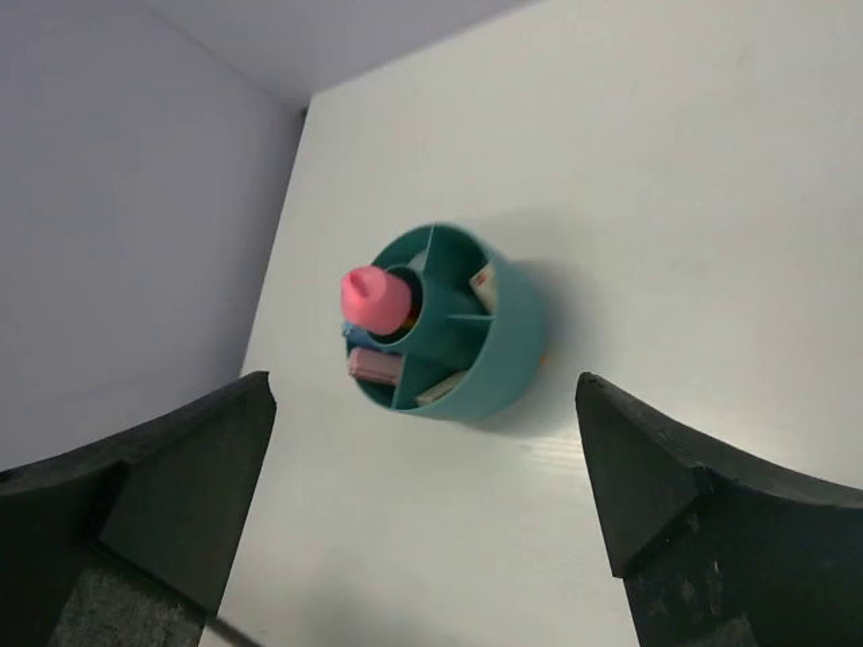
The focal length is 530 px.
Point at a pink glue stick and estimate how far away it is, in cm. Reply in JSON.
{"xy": [375, 297], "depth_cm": 34.7}
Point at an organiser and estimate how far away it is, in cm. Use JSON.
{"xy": [453, 337], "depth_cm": 39.1}
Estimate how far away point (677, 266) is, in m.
0.384
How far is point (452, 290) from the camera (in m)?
0.414
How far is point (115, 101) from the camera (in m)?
0.626
